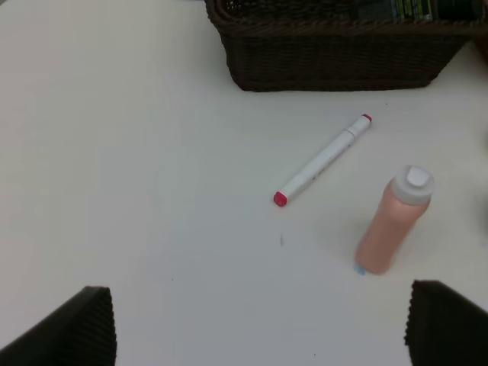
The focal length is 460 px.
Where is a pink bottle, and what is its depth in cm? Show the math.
Location: (393, 223)
Edge pixels: (377, 211), (411, 228)
Span in pixels = √((411 - 377)² + (228 - 211)²) = 38 px
Real span ≈ 2.8 cm
Depth = focal length × real span / span in pixels = 460 × 2.8 / 38 = 33.9 cm
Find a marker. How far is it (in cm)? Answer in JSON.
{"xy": [323, 160], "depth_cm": 46.3}
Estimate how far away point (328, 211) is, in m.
0.448
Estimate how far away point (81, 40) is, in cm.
51.9
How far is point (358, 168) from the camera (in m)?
0.476
